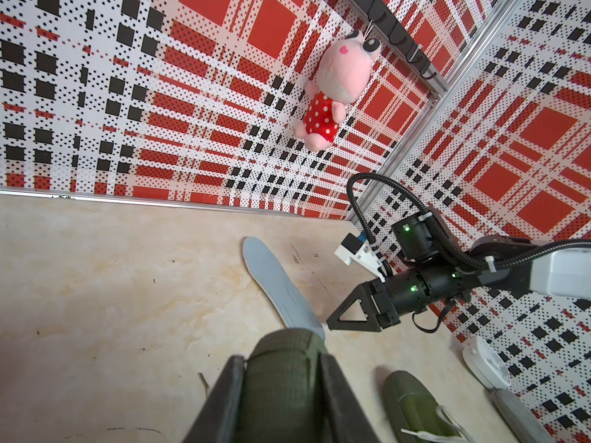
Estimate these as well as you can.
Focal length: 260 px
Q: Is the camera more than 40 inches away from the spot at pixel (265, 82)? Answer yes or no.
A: No
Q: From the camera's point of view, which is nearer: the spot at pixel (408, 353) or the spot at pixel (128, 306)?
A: spot at pixel (128, 306)
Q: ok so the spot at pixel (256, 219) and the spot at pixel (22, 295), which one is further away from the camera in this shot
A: spot at pixel (256, 219)
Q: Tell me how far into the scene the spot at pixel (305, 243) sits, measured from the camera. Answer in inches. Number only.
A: 25.6
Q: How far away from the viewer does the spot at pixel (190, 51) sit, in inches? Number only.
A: 15.5
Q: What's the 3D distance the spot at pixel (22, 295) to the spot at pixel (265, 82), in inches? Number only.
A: 18.2
